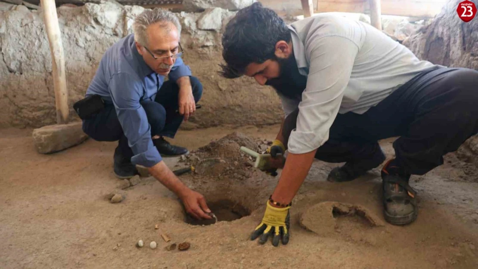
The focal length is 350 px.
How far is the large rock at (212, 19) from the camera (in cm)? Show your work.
Edge pixels: (196, 21), (222, 21)
Physical size ≈ 23.3 cm
Apparent size = 222 - 196 = 26 px
Depth = focal length · physical size / apparent size = 350 · 23.3 / 26 = 313.7 cm
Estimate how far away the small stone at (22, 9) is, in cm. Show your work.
Edge pixels: (13, 6), (29, 9)
Physical size ≈ 14.6 cm
Apparent size = √((29 - 13)² + (9 - 6)²) = 16 px
Depth = focal length · physical size / apparent size = 350 · 14.6 / 16 = 319.4 cm
